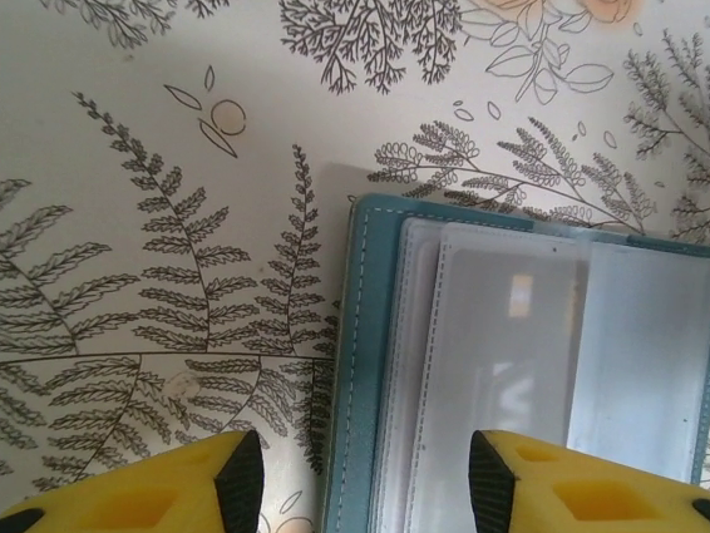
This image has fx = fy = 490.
Prompt: Estimate, in the real 3D scene, the distance from the point at [616, 87] to the point at [359, 477].
Response: 14.0 centimeters

Prompt: What's the distance to the point at [616, 87] from the camera position?
Response: 15.4 centimeters

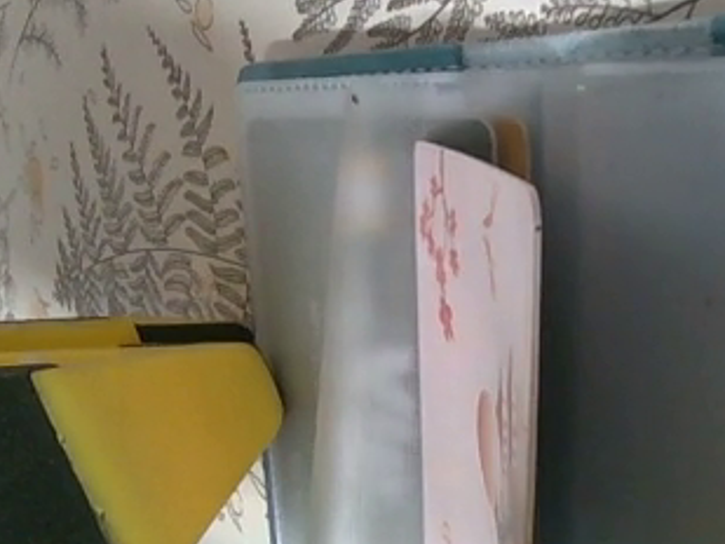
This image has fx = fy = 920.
Prompt: Estimate, in the real 3D scene, the distance from the point at [315, 301] to the point at [148, 26].
Response: 9.1 centimeters

Prompt: What's the distance to the point at [113, 193] from the camera position?
Response: 24.4 centimeters

